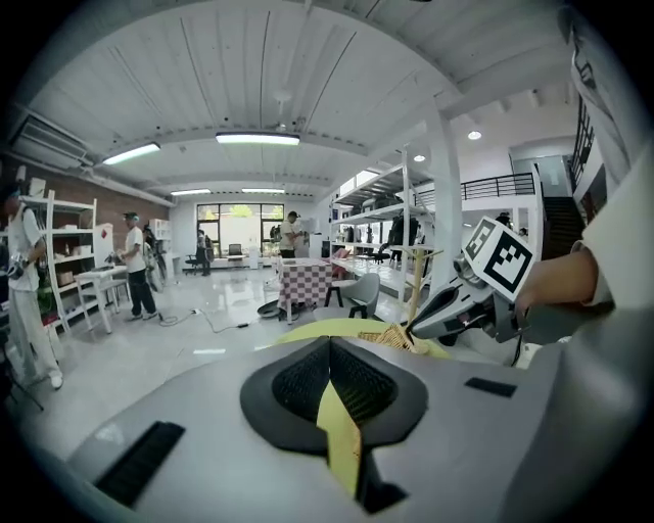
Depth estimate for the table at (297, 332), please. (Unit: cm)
56.7 centimetres

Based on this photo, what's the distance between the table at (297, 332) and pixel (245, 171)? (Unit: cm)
429.3 centimetres

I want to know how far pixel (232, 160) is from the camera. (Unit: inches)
109.6 inches

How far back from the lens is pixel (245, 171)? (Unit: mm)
3366 millimetres

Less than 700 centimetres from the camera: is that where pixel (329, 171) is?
yes

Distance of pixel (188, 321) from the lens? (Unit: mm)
1639 millimetres

